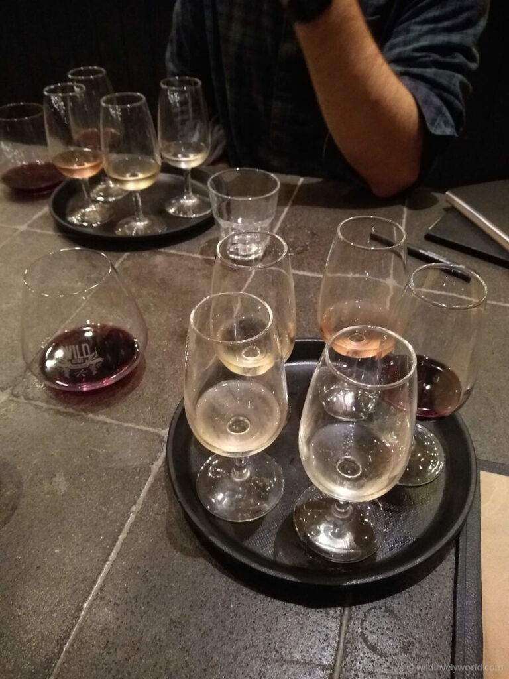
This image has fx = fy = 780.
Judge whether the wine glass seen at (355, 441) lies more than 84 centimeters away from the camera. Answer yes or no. No
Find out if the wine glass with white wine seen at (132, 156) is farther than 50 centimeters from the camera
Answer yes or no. Yes
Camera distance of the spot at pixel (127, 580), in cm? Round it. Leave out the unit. 54
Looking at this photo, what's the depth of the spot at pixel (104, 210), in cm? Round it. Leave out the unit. 94
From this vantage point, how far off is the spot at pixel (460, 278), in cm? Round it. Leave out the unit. 62
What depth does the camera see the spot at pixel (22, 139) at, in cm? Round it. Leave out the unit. 98
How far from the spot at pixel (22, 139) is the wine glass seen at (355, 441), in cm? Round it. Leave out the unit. 65
